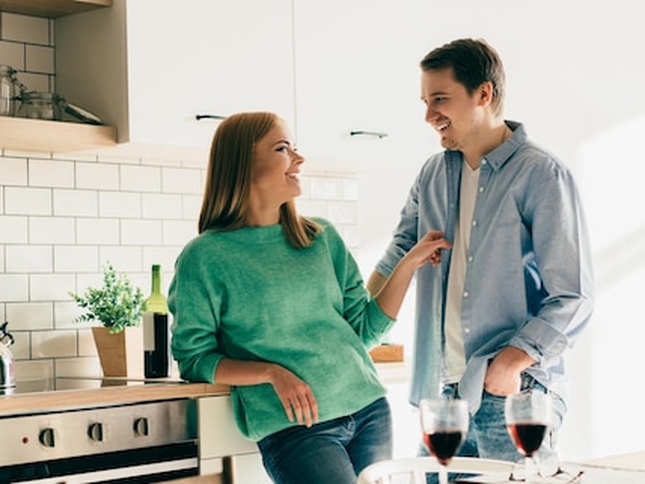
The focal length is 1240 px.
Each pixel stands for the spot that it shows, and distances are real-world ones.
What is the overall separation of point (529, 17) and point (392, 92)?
1291mm

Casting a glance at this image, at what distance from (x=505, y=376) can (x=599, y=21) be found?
304 centimetres

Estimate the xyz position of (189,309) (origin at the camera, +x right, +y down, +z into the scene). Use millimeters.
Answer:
(-329, 167, 3069)

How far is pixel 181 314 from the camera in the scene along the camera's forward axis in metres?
3.09

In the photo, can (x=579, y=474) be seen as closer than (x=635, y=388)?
Yes

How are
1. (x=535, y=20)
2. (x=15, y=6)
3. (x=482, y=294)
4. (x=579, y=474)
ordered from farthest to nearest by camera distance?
(x=535, y=20) → (x=15, y=6) → (x=482, y=294) → (x=579, y=474)

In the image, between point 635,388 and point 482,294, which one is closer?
point 482,294

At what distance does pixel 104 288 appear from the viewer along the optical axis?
3.88m

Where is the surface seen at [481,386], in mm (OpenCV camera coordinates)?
(378, 344, 2947)

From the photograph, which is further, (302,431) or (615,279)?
(615,279)

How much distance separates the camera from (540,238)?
3.00m

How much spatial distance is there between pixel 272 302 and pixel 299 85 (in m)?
1.06

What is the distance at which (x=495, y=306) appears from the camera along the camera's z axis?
3.02 m

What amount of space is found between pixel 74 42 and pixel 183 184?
63cm

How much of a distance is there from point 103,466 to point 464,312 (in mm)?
985

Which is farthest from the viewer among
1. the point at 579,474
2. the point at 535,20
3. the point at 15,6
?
the point at 535,20

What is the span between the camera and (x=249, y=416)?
318 centimetres

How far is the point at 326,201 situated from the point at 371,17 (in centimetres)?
74

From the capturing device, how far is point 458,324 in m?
3.11

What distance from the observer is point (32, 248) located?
3.76m

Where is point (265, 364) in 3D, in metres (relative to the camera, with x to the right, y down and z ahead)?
(-0.14, 0.30, 3.06)

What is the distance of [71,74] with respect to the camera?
3.80 metres

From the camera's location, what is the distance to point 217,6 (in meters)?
3.74
